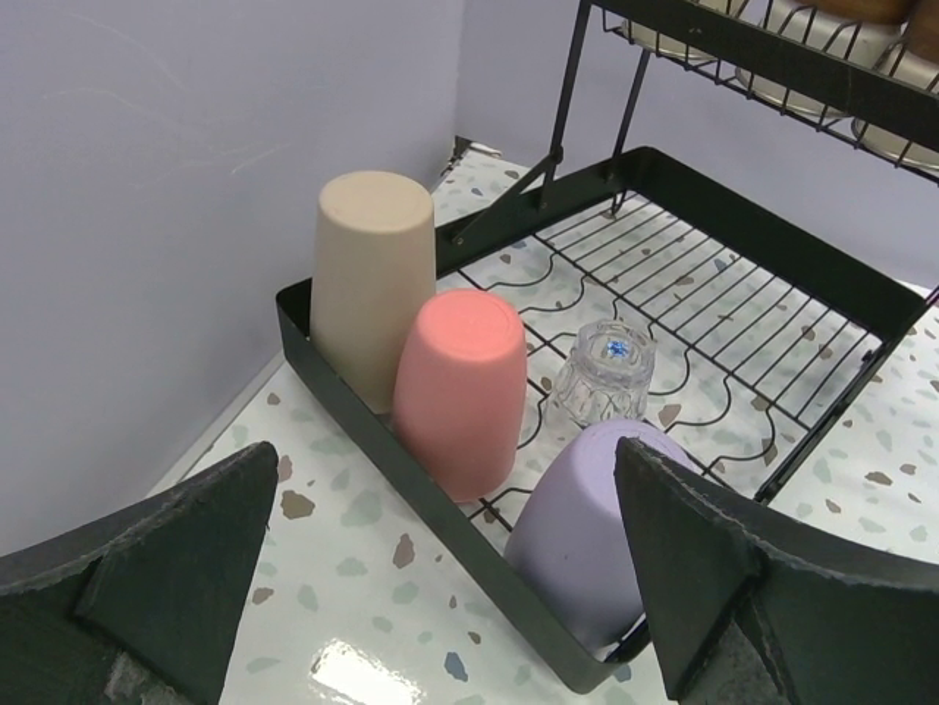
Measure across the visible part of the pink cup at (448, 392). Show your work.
Real size: about 6.6 cm
Edges: (397, 384), (523, 405)
Size in the image = sqrt((523 - 397)^2 + (405 - 384)^2) = 128 px
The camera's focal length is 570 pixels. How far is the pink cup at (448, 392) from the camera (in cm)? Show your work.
Depth = focal length * real size / size in the image = 570 * 6.6 / 128 = 29.4 cm
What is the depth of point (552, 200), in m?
0.51
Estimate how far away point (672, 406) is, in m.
0.43
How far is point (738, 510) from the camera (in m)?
0.09
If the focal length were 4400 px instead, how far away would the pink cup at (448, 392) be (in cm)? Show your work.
Depth = focal length * real size / size in the image = 4400 * 6.6 / 128 = 226.9 cm
